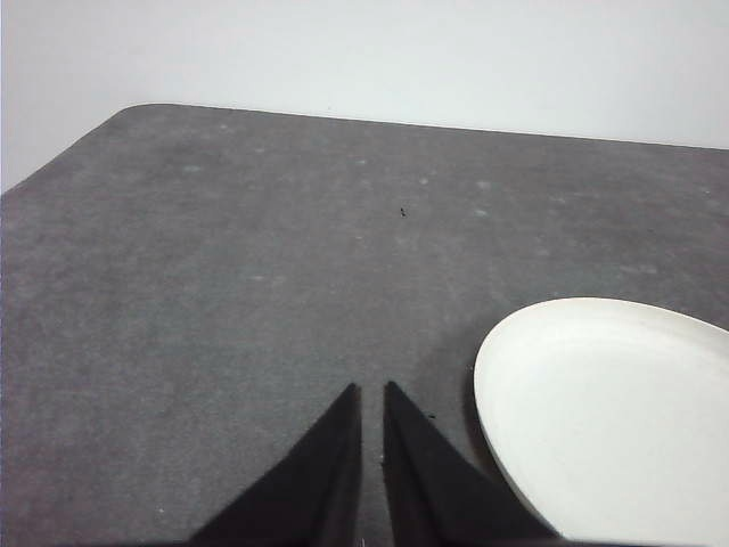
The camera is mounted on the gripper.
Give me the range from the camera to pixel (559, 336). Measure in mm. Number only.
330
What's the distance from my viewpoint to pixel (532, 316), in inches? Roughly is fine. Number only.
13
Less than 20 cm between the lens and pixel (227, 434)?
no
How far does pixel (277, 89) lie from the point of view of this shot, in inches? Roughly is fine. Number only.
27
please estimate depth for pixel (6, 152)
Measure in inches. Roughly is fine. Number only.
28
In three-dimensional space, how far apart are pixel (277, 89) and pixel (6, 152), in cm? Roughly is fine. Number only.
38
